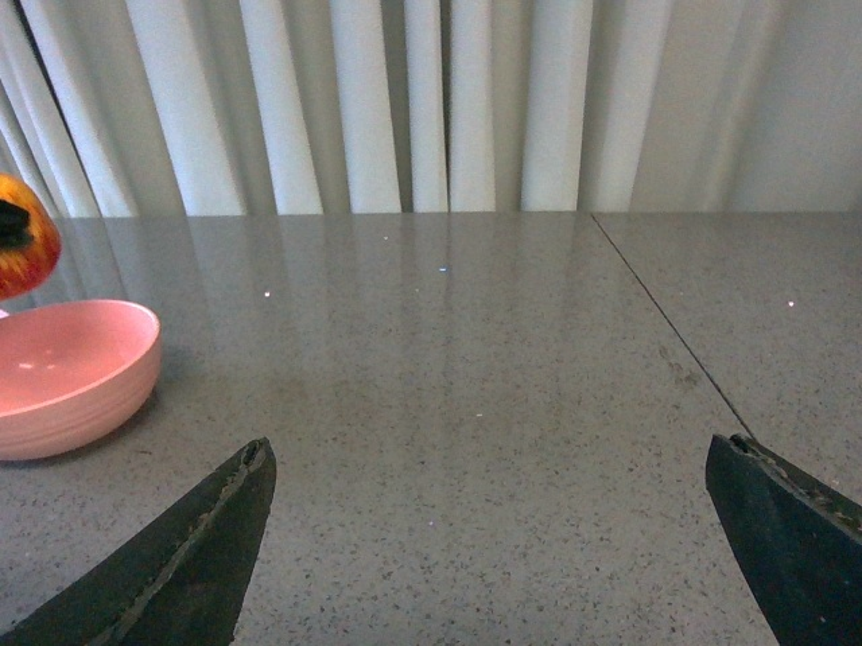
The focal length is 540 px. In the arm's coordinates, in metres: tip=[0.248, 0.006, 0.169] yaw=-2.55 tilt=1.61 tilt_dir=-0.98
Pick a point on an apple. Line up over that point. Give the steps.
Apple: at (26, 249)
Going straight down, the gripper lands: below the picture
Offset right in the picture ~ -0.255 m
Offset up in the picture ~ 0.225 m
Picture right, in the arm's axes = (cos(yaw), sin(yaw)) = (cos(-2.55), sin(-2.55)) = (-0.830, -0.558)
Picture up, in the arm's axes = (-sin(yaw), cos(yaw)) = (0.558, -0.830)
Move = offset right * picture right + offset up * picture up = -0.255 * (-0.830, -0.558) + 0.225 * (0.558, -0.830) = (0.337, -0.044) m
Goal = tip + move = (0.248, 0.006) + (0.337, -0.044) = (0.585, -0.038) m
Distance to move = sqrt(0.337**2 + (-0.044)**2) = 0.340 m
Lined up already (within 0.02 m)? 0.340 >= 0.02, so no
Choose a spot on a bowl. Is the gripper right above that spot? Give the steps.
Bowl: at (69, 372)
Going straight down, the gripper lands: below the picture
Offset right in the picture ~ -0.277 m
Offset up in the picture ~ 0.248 m
Picture right, in the arm's axes = (cos(yaw), sin(yaw)) = (cos(-2.55), sin(-2.55)) = (-0.830, -0.558)
Picture up, in the arm's axes = (-sin(yaw), cos(yaw)) = (0.558, -0.830)
Move = offset right * picture right + offset up * picture up = -0.277 * (-0.830, -0.558) + 0.248 * (0.558, -0.830) = (0.368, -0.051) m
Goal = tip + move = (0.248, 0.006) + (0.368, -0.051) = (0.616, -0.045) m
Distance to move = sqrt(0.368**2 + (-0.051)**2) = 0.372 m
Lined up (within 0.02 m)? 0.372 >= 0.02, so no
